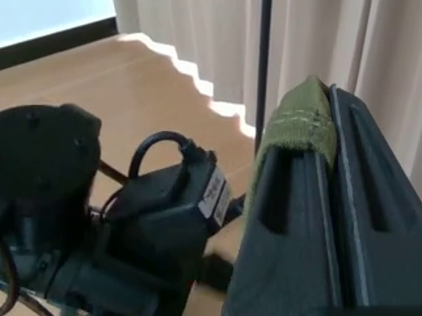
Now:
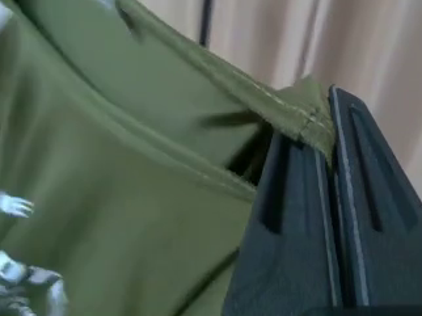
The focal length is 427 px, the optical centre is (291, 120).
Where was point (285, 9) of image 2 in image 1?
out of view
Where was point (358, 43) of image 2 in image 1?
out of view
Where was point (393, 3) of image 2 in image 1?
out of view
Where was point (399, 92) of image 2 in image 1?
out of view
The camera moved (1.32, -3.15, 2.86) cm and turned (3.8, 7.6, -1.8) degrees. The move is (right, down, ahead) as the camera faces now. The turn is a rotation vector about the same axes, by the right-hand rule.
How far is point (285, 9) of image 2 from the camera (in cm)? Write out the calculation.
Same point in image 1: out of view, so can't triangulate
Estimated depth: about 85.0 cm
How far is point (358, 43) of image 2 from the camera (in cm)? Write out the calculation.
Same point in image 1: out of view, so can't triangulate
Estimated depth: about 80.0 cm
